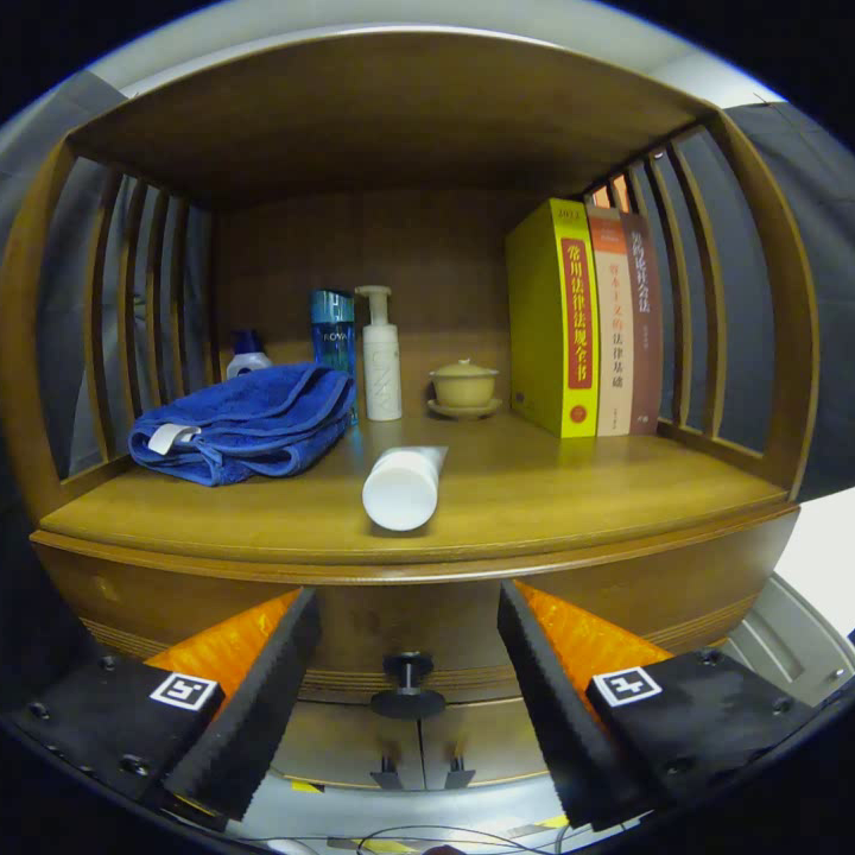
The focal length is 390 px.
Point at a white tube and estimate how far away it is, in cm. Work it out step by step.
Position in the image: (401, 483)
Endpoints: (366, 480), (437, 493)
Apparent span = √((437 − 366)² + (493 − 480)²) = 72 px
Actual span ≈ 3.4 cm
Distance from the camera = focal length × actual span ÷ apparent span = 390 × 3.4 ÷ 72 = 18.4 cm
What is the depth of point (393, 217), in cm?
46.5
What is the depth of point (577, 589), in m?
0.172
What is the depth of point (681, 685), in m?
0.054
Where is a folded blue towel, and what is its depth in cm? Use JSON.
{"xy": [246, 422], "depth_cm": 27.8}
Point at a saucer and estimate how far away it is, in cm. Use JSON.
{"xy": [463, 412], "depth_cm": 43.7}
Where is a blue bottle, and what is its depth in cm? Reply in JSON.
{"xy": [334, 331], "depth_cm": 43.5}
